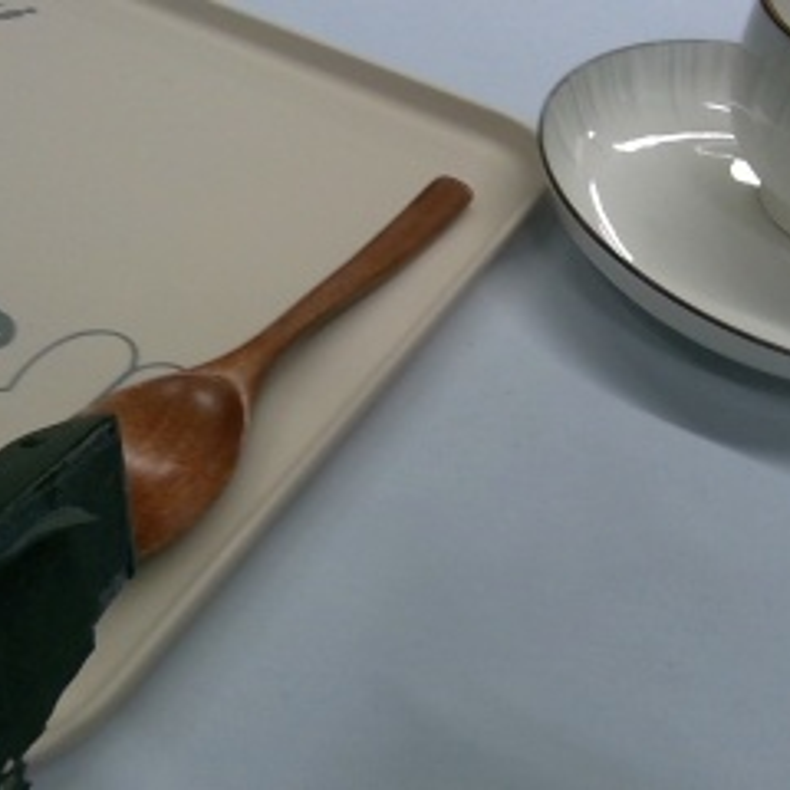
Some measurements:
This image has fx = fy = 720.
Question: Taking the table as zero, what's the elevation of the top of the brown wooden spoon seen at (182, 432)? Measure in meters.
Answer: ~0.017 meters

